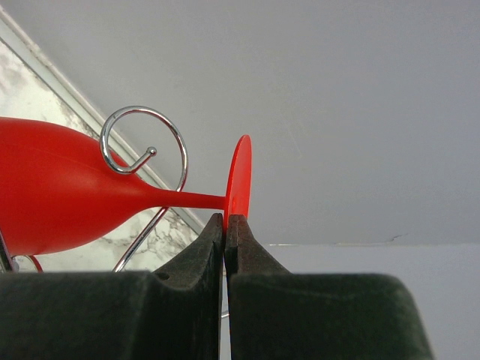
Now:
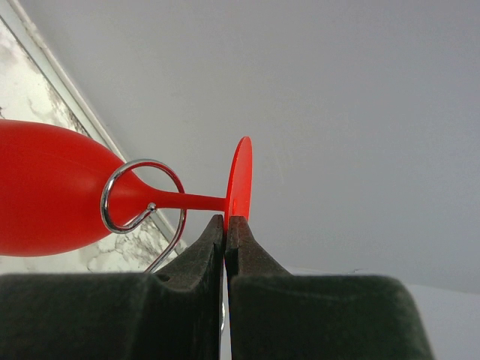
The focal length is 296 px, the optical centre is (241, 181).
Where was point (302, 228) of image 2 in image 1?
[330, 202]
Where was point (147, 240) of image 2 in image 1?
[178, 237]
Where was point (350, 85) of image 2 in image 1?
[350, 36]
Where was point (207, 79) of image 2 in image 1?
[204, 63]
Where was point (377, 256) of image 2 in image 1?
[415, 219]
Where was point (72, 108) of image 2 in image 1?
[85, 119]
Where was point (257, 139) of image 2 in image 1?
[265, 115]
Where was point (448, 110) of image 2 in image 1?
[465, 40]
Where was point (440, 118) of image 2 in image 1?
[458, 52]
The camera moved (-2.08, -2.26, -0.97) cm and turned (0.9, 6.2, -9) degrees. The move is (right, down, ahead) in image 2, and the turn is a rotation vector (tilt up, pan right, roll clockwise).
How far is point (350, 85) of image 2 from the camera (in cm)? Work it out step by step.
Match in image 1: (350, 36)
Lens distortion: small
With the camera's turn undone = (350, 36) rotated by (-0.9, -6.2, 9) degrees = (334, 62)
Disparity in y = 62 − 85 = -23 px
Pixels from centre = 62 − 181 = -119 px
Depth = (focal length × move down − pixels from centre × move ahead) ÷ disparity = (296 × (-2.26) − (-119) × (-0.97)) ÷ (-23) = (-668.96 − 115.43) ÷ (-23) = -784.39 ÷ (-23) = 34.1 cm
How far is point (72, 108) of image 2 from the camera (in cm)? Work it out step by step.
Match in image 1: (85, 119)
Lens distortion: small
With the camera's turn undone = (85, 119) rotated by (-0.9, -6.2, 9) degrees = (55, 92)
Disparity in x = 55 − 72 = -17 px
Pixels from centre = 55 − 241 = -186 px
Depth = (focal length × move right − pixels from centre × move ahead) ÷ disparity = (296 × (-2.08) − (-186) × (-0.97)) ÷ (-17) = (-615.68 − 180.42) ÷ (-17) = -796.1 ÷ (-17) = 46.8 cm
